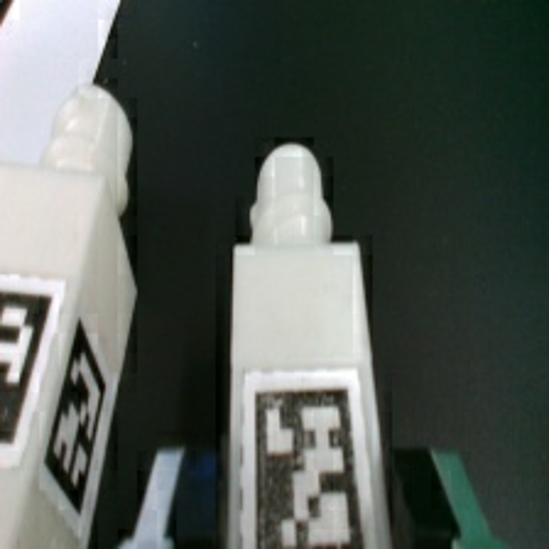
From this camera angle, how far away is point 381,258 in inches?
5.09

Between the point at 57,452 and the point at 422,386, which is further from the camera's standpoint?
the point at 422,386

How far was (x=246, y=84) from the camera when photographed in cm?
15.6

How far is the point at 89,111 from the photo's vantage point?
112 mm

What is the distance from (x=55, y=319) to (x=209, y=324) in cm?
4.4

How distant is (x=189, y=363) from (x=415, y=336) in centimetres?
6.8

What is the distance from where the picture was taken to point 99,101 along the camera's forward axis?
11.5 centimetres

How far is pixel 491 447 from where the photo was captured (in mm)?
108

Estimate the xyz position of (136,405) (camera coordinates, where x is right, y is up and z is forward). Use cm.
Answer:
(-3.9, -2.1, 10.8)

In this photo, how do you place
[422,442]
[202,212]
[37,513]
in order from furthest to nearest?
[202,212] → [422,442] → [37,513]

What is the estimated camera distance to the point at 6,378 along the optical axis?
0.077 m

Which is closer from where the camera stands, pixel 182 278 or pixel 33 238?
pixel 33 238

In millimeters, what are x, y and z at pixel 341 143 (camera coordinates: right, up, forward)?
(24, 27, 148)

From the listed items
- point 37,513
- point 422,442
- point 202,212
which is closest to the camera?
point 37,513

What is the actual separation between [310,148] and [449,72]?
0.221ft

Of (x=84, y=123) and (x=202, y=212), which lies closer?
(x=84, y=123)

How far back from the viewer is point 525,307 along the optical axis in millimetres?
125

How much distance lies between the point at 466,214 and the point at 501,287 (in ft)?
0.062

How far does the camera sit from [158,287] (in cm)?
12.1

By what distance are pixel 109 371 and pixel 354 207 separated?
0.084 meters

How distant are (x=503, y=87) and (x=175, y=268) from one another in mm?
140

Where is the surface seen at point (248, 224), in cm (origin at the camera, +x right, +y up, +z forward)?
(-1.0, 0.9, 13.2)

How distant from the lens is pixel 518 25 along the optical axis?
0.179m
